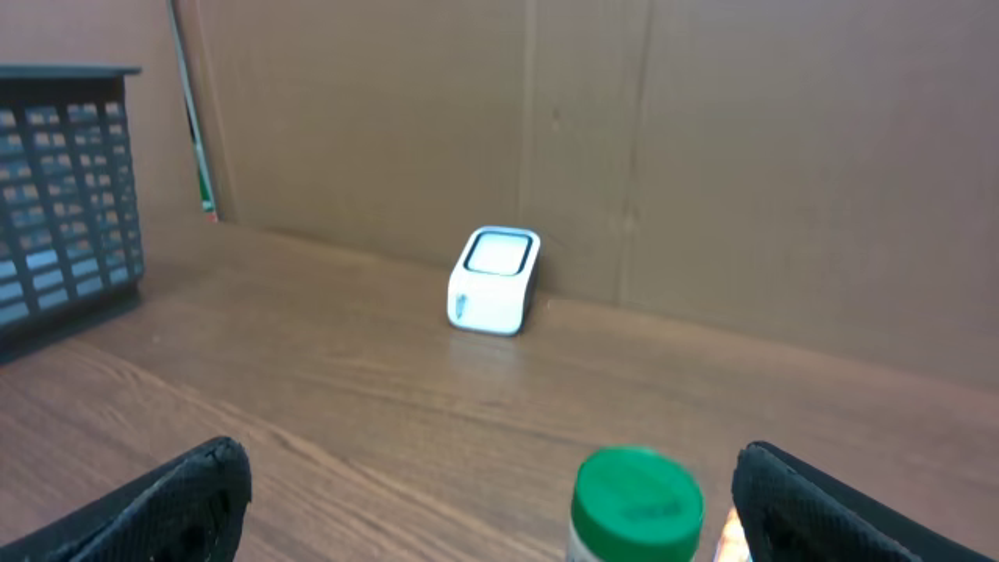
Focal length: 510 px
Suppose both were swapped for identical balls at the same spots. Which ball would appear larger, the green lid or the white barcode scanner?
(A) the green lid
(B) the white barcode scanner
(A)
If a sonar at the camera pinged, whose echo would come back last, the green lid or the white barcode scanner?
(A) the green lid
(B) the white barcode scanner
(B)
